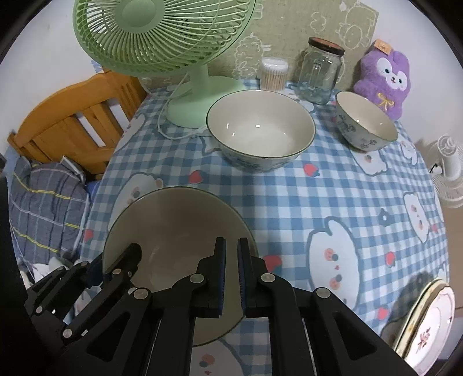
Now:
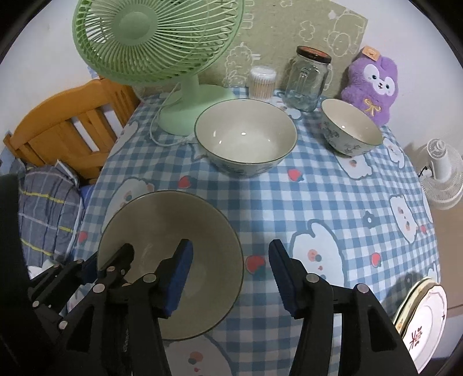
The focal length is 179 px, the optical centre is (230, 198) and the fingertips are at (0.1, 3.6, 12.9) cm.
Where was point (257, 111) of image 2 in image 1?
[271, 102]
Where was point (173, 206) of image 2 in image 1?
[183, 203]
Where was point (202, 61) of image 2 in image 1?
[212, 50]
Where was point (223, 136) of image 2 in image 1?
[237, 128]
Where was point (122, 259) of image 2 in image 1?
[128, 260]
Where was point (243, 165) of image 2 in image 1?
[259, 159]
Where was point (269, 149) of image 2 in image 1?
[285, 142]
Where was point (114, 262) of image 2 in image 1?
[120, 264]
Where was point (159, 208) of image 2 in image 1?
[169, 206]
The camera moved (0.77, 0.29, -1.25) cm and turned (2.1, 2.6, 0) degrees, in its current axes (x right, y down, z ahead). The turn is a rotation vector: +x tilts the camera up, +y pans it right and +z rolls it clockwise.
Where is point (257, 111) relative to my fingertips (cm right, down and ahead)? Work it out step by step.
In image 1: (271, 102)
Lens distortion: too large to triangulate
Depth by eye: about 23.4 cm
Right of the camera: about 3.9 cm
Down from the camera: about -12.6 cm
From the fingertips = (right, down, depth) - fingertips = (3.9, -12.6, 23.4) - (0.1, 3.6, 12.9) = (3.8, -16.2, 10.5) cm
Between the fingers? no
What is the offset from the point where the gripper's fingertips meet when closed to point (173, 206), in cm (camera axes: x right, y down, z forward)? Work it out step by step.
In image 1: (183, 203)
Lens distortion: small
Corrected for the turn = (183, 203) rotated by (-2.1, -2.6, 0) degrees = (174, 210)
Parallax in y = 210 - 206 = 4 px, too small to triangulate
Depth by eye: about 15.9 cm
Right of the camera = (x - centre x) * depth / focal length = (173 - 230) * 15.9 / 179 = -5.1 cm
Down from the camera = (y - centre y) * depth / focal length = (206 - 198) * 15.9 / 179 = 0.7 cm
From the fingertips = (right, down, depth) - fingertips = (-5.1, 0.7, 15.9) - (0.1, 3.6, 12.9) = (-5.2, -2.9, 3.0) cm
Between the fingers? no
